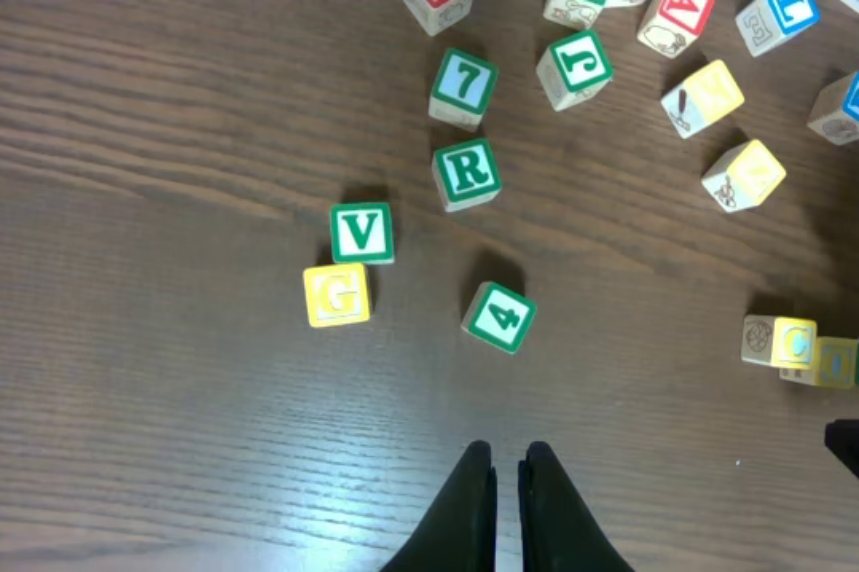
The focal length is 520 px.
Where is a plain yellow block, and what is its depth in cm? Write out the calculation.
Position in the image: (335, 281)
Endpoints: (306, 298), (367, 292)
Size in the image = sqrt((367 - 306)^2 + (298 - 292)^2) = 61 px
Real size ≈ 3.1 cm
Distance from the camera = focal length * real size / size in the image = 520 * 3.1 / 61 = 26.4 cm
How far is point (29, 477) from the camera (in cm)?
26.4
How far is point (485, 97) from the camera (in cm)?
27.9
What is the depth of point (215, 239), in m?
0.282
